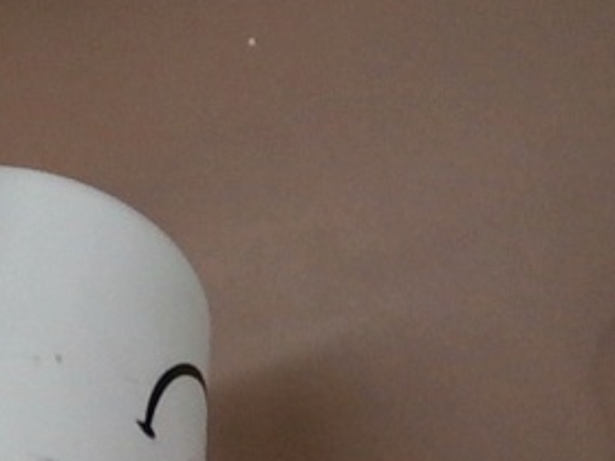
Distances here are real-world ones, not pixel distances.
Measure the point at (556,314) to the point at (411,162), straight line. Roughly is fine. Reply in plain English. Roughly 92mm in a straight line.
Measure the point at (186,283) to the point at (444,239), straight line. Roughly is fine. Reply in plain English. Roughly 228mm in a straight line.
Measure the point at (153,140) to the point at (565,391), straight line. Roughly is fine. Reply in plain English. Roughly 218mm in a straight line.
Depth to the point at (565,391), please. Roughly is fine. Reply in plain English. Looks like 362mm.
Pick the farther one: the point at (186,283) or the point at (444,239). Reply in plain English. Probably the point at (444,239).
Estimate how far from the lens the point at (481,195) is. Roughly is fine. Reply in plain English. Depth: 384mm.
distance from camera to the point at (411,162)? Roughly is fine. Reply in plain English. The depth is 391mm.
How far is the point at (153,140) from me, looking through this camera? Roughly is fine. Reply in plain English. Roughly 408mm.
